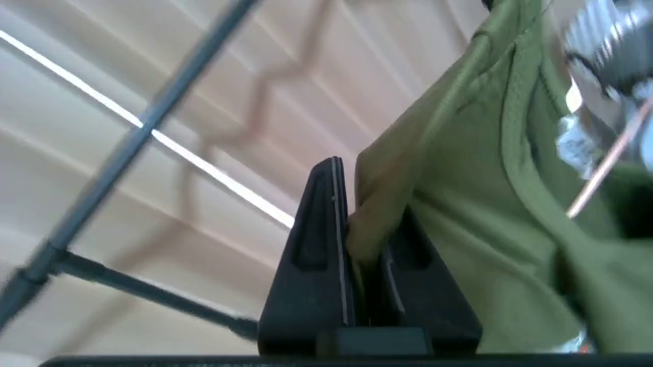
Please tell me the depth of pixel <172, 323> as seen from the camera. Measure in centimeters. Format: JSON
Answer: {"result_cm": 65}
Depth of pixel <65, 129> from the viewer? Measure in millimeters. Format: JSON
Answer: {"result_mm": 469}
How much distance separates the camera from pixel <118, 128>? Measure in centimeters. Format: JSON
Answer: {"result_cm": 49}
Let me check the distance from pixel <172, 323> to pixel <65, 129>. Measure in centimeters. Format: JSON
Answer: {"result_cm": 40}
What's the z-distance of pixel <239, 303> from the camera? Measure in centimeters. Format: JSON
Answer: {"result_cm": 68}
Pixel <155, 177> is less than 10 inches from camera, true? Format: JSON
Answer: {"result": false}
